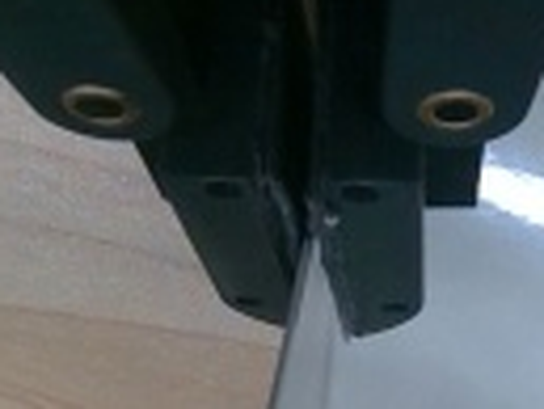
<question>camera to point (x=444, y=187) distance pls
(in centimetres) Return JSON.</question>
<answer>{"answer_cm": 8.7}</answer>
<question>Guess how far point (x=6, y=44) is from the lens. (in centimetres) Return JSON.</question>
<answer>{"answer_cm": 6.8}</answer>
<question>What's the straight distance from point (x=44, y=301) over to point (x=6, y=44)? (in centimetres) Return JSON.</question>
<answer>{"answer_cm": 7.3}</answer>
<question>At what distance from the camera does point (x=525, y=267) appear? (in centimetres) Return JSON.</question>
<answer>{"answer_cm": 12.0}</answer>
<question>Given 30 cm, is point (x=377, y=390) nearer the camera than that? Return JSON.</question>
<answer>{"answer": true}</answer>
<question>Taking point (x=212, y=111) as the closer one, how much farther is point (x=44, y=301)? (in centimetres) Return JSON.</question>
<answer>{"answer_cm": 5.8}</answer>
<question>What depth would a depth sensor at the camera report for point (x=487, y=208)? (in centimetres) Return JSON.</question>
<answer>{"answer_cm": 11.7}</answer>
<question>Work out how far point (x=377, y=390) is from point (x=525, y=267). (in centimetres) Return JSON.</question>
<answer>{"answer_cm": 3.0}</answer>
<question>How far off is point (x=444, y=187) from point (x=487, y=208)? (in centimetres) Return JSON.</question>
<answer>{"answer_cm": 3.2}</answer>
